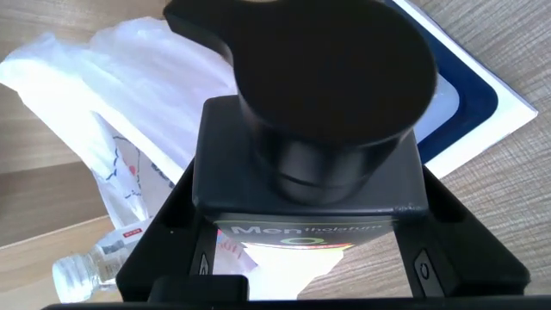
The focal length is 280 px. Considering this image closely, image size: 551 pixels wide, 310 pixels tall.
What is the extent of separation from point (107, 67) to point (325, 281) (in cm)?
30.2

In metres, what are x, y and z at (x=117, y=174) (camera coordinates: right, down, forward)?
(-0.171, 0.022, 0.305)

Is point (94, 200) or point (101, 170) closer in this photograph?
point (101, 170)

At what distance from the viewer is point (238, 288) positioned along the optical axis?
0.062 metres

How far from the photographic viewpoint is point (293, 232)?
0.296ft

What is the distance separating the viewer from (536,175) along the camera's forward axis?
6.95 inches

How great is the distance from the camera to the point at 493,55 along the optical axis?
177 millimetres

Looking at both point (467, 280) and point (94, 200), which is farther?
point (94, 200)

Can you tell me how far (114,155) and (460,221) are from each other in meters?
0.313

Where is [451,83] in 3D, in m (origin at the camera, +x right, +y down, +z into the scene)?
(0.107, -0.042, 0.165)

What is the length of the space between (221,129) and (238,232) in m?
0.035

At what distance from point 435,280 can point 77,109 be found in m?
0.301

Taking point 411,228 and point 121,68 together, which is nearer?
point 411,228

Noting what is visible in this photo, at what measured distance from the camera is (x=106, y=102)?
222mm

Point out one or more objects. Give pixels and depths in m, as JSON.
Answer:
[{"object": "scanner", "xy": [482, 102], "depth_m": 0.157}]

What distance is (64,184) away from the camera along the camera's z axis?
600 mm

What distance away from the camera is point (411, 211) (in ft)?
0.237

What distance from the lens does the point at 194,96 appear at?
24.7 centimetres
